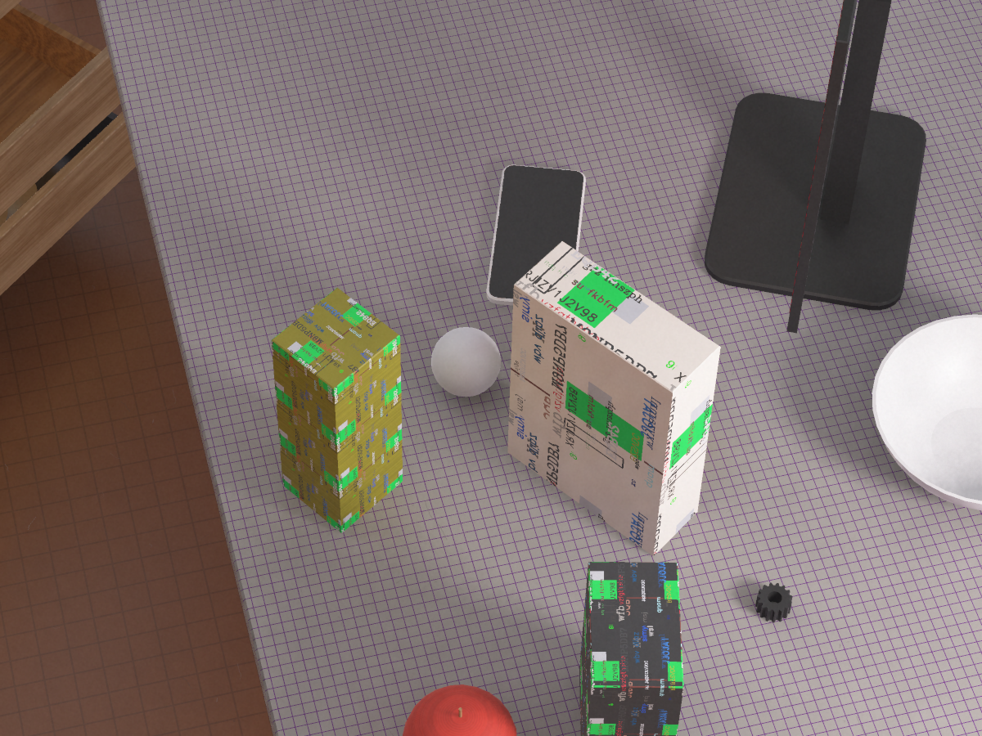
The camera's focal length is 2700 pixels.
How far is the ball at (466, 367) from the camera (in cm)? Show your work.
Physical size: about 5.6 cm
Edges: (466, 327), (466, 396)
Size in pixels = 396 - 327 = 69 px
Distance = focal length * physical size / size in pixels = 2700 * 5.6 / 69 = 219.1 cm
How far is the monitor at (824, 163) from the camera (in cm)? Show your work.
Physical size: about 16.9 cm
Edges: (727, 148), (920, 178)
Size in pixels = sqrt((920 - 727)^2 + (178 - 148)^2) = 195 px
Distance = focal length * physical size / size in pixels = 2700 * 16.9 / 195 = 234.0 cm
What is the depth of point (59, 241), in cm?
308.9
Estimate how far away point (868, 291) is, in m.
2.27
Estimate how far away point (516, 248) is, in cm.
229.8
